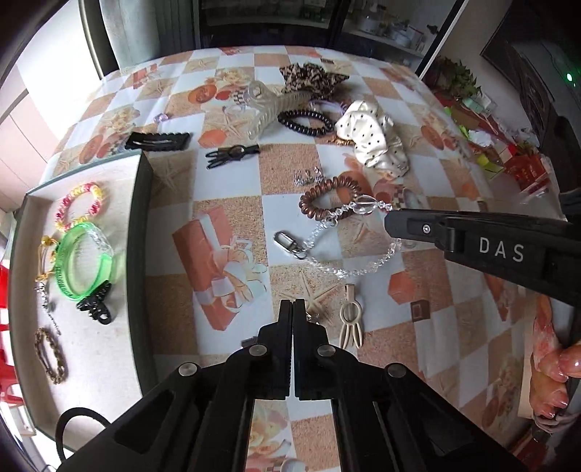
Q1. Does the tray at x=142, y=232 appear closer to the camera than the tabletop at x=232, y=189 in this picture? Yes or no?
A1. yes

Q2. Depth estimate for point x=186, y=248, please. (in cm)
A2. roughly 17.4 cm

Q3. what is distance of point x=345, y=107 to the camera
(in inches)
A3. roughly 10.3 in

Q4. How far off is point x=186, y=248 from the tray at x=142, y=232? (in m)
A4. roughly 0.045 m

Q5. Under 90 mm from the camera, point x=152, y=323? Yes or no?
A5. no

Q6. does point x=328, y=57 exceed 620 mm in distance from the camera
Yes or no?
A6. no

